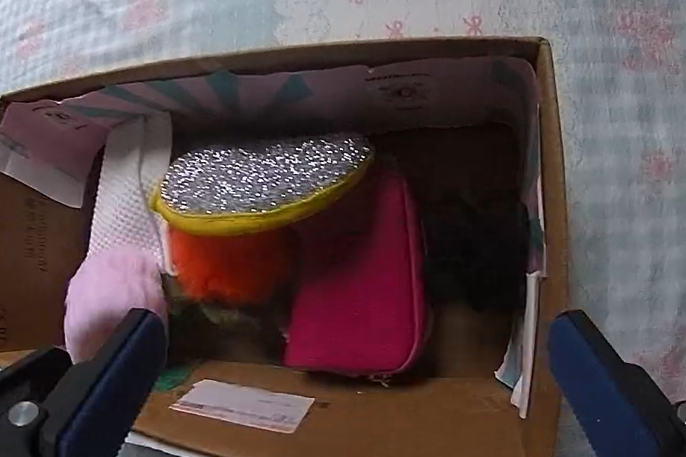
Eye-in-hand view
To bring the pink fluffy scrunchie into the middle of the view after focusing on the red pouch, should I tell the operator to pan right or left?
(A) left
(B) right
(A)
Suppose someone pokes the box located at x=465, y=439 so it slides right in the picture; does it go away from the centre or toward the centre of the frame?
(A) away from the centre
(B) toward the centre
(A)
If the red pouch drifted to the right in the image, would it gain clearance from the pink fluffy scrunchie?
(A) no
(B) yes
(B)
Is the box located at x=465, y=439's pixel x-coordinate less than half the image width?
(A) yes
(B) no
(B)
